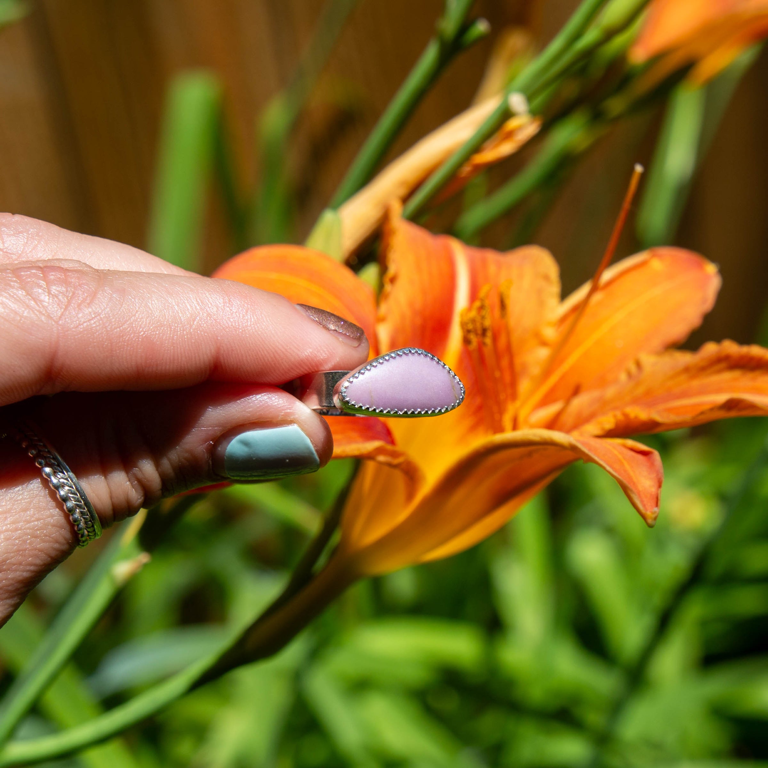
**what depth is the lily petal at (500, 489) at**
Depth: 15.8cm.

**The orange daylily bud at (425, 164) and the pink purple gemstone at (402, 385): which one is nearer to the camera?**
The pink purple gemstone is closer to the camera.

**What's the z-distance of the beaded silver bezel at (398, 412) from the camera?**
Roughly 13.2cm from the viewpoint.

